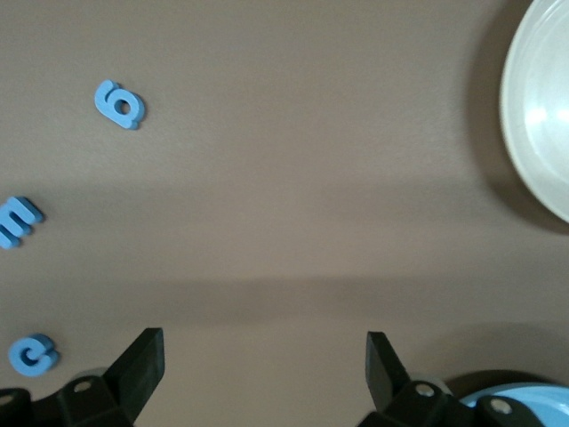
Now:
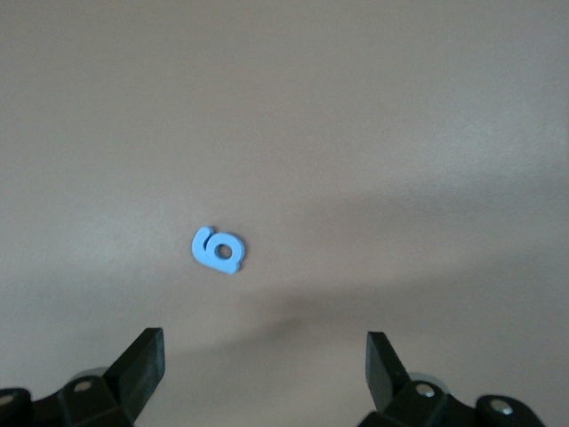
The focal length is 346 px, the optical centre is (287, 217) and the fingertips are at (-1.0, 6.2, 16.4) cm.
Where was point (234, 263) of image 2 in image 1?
[130, 120]
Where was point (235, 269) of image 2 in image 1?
[130, 126]
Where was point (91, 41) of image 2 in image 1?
out of view
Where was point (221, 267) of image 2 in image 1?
[118, 120]
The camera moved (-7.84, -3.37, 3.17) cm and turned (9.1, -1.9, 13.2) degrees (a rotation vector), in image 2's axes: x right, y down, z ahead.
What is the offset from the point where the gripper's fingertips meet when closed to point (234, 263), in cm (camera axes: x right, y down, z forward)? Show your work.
Same point in image 1: (130, 120)
Lens distortion: small
Corrected for the turn = (130, 120) rotated by (-9.1, 1.9, -13.2) degrees = (136, 213)
Shift in x = 136 - 234 = -98 px
Pixels from centre = 136 - 287 = -151 px
Depth = (focal length * move right - pixels from centre * move ahead) / shift = (346 * (-7.84) - (-151) * 3.17) / (-98) = (-2712.64 - (-478.67)) / (-98) = -2233.97 / (-98) = 22.8 cm
Right of the camera = (x - centre x) * depth / focal length = (234 - 287) * 22.8 / 346 = -3.5 cm
Down from the camera = (y - centre y) * depth / focal length = (263 - 217) * 22.8 / 346 = 3.0 cm
Offset = (right, down, depth) - fingertips = (-3.5, 3.0, 22.8) - (-1.0, 6.2, 16.4) = (-2.5, -3.2, 6.4) cm
Between the fingers? no
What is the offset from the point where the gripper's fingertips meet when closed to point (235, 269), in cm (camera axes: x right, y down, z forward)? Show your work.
Same point in image 1: (130, 126)
Lens distortion: small
Corrected for the turn = (130, 126) rotated by (-9.1, 1.9, -13.2) degrees = (137, 219)
Shift in x = 137 - 235 = -98 px
Pixels from centre = 137 - 287 = -150 px
Depth = (focal length * move right - pixels from centre * move ahead) / shift = (346 * (-7.84) - (-150) * 3.17) / (-98) = (-2712.64 - (-475.5)) / (-98) = -2237.14 / (-98) = 22.8 cm
Right of the camera = (x - centre x) * depth / focal length = (235 - 287) * 22.8 / 346 = -3.4 cm
Down from the camera = (y - centre y) * depth / focal length = (269 - 217) * 22.8 / 346 = 3.4 cm
Offset = (right, down, depth) - fingertips = (-3.4, 3.4, 22.8) - (-1.0, 6.2, 16.4) = (-2.4, -2.8, 6.4) cm
Between the fingers? no
